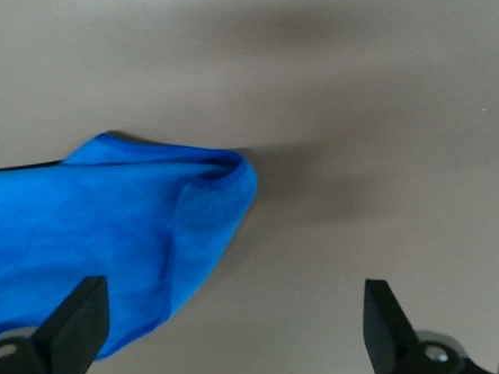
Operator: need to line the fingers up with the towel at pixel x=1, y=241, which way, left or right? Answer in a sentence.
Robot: To grasp the towel, the jaws have to slide left.
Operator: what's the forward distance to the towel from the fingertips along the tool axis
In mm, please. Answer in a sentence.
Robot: For the fingertips to be even with the towel, the arm must advance 84 mm.
